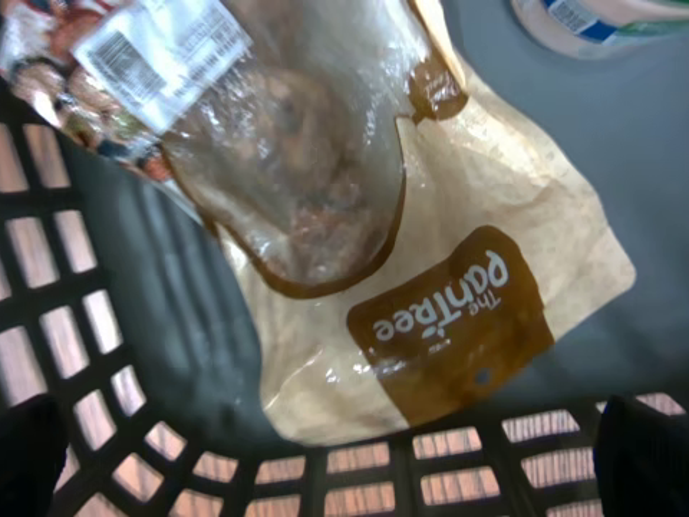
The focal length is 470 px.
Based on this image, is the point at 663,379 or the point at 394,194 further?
the point at 663,379

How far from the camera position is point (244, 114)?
17.0 centimetres

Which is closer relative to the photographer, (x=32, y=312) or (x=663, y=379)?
(x=32, y=312)

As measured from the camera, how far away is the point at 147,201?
202mm

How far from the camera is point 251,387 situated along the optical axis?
21.6 centimetres

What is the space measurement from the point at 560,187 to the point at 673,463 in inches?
5.03

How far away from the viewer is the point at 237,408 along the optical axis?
0.703 feet

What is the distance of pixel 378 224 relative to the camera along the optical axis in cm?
17.2

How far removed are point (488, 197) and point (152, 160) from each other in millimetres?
127

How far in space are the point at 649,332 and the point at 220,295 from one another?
0.600 ft

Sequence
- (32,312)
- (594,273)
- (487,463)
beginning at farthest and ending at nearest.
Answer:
(594,273) → (487,463) → (32,312)

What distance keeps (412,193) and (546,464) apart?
106mm

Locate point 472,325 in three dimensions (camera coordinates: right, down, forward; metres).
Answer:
(0.047, 0.025, 0.178)

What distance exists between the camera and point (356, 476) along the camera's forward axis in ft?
0.602

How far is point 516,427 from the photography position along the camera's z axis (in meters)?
0.190

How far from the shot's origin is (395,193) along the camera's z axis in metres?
0.171

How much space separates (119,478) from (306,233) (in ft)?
0.383

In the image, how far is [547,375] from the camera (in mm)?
205

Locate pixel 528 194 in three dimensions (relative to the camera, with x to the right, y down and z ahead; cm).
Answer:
(7.0, -2.4, 18.5)

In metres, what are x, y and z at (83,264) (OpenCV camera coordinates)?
(-0.106, 0.003, 0.181)

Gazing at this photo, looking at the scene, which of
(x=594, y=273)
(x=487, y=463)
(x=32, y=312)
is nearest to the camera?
(x=32, y=312)

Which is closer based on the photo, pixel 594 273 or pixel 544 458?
pixel 544 458
